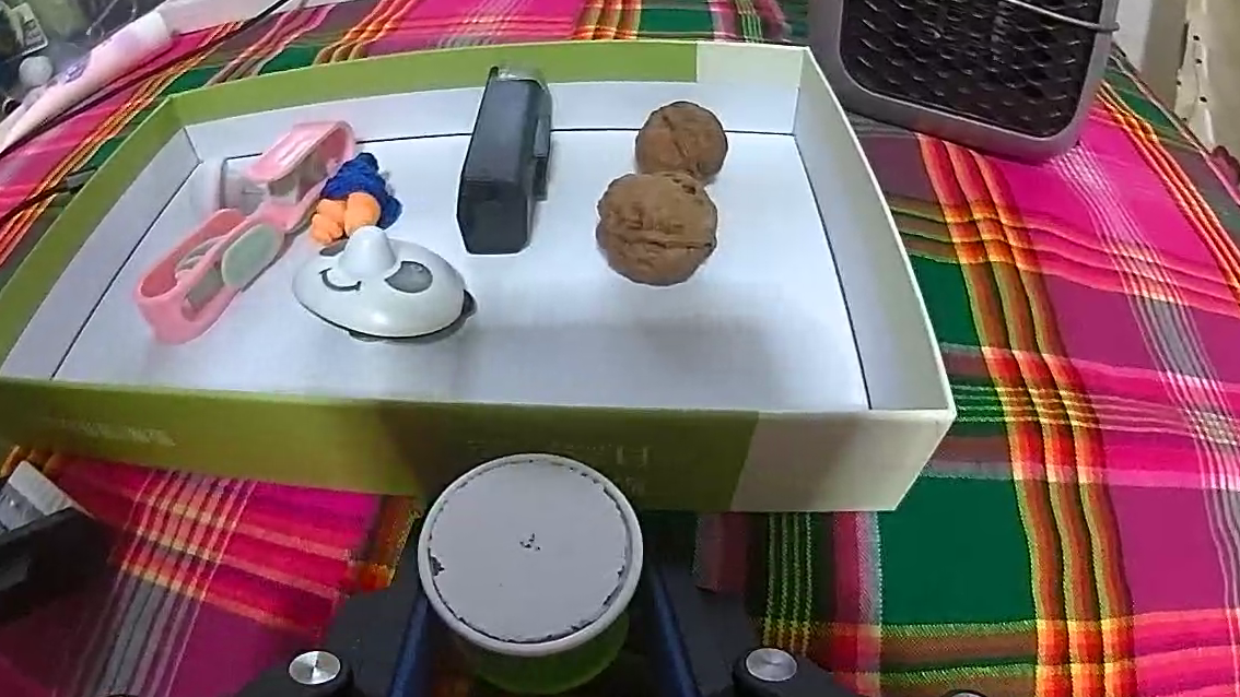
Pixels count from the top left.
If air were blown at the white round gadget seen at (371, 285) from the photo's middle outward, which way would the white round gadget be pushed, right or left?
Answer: left
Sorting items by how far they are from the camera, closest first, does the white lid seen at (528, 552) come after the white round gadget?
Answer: no
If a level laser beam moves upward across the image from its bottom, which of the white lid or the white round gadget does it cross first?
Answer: the white lid
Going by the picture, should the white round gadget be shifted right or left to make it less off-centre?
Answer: right
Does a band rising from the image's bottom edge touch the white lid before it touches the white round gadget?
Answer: yes
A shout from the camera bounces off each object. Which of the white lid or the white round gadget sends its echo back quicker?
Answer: the white lid
